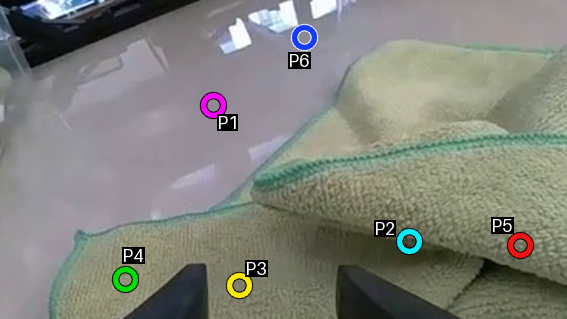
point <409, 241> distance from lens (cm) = 17
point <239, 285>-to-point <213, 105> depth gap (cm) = 17
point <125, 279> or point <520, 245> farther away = point <125, 279>
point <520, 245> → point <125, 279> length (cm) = 15
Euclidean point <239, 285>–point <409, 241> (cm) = 7
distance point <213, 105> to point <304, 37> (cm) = 11
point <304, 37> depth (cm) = 43
